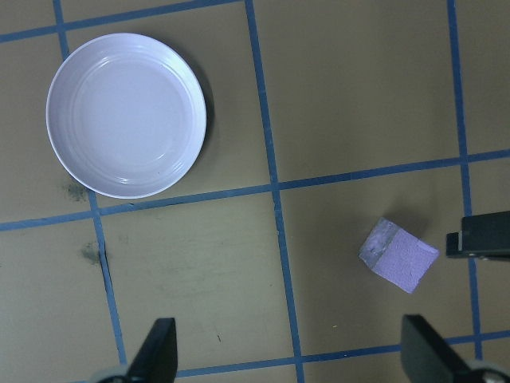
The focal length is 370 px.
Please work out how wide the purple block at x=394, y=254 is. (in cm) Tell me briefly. Around 7.8cm across.
